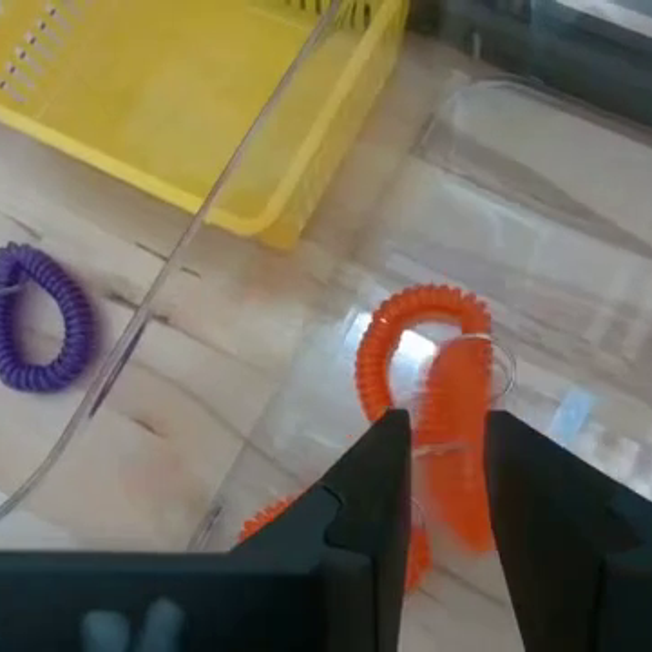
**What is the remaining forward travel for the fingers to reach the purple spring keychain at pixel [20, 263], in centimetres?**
About 12.0 cm.

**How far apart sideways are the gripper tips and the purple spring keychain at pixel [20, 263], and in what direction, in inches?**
Left by 6.0 in.

